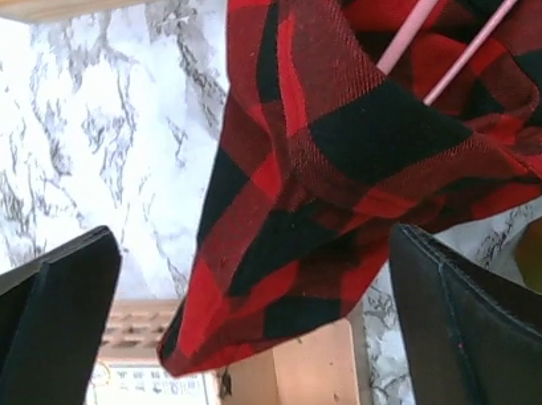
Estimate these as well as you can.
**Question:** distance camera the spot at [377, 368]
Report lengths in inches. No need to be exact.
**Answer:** 13 in

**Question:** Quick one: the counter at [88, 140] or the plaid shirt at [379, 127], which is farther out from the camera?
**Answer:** The counter

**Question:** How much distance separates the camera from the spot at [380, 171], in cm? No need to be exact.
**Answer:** 17 cm

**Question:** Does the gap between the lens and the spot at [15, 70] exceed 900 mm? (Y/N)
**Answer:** N

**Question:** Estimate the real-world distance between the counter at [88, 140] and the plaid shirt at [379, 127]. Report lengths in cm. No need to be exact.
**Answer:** 26 cm

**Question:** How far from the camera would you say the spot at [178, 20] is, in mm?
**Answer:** 331 mm

